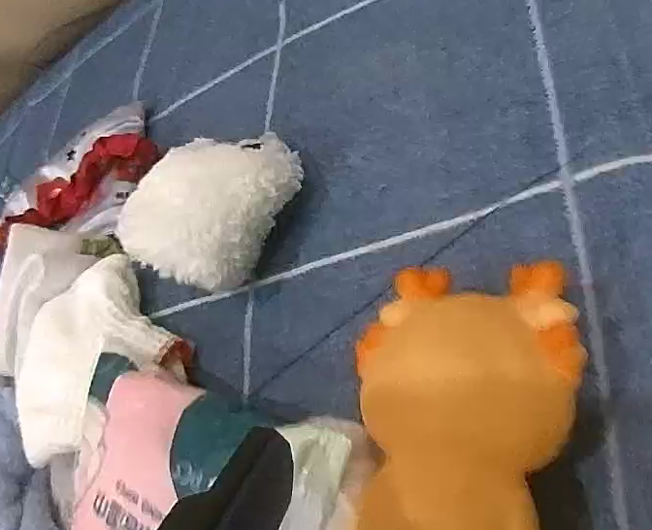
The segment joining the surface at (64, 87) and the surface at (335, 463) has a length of 44 centimeters.
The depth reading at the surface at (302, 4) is 28 centimeters.
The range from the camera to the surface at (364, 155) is 22 centimeters.
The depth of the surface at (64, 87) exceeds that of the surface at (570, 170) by 30 centimeters.
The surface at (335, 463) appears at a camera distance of 14 centimeters.
